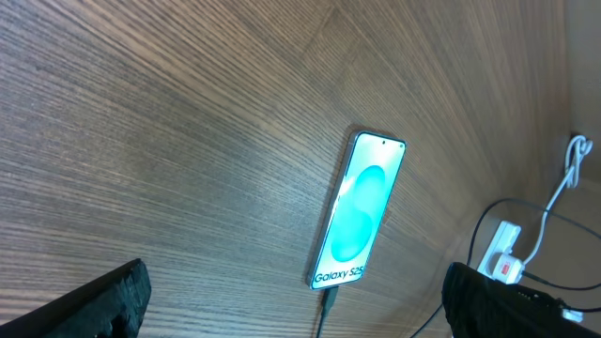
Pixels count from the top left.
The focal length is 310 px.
remaining stroke from the fingertips to the phone at (x=374, y=154) - 7 inches
the phone at (x=374, y=154) left-right relation to gripper - Right
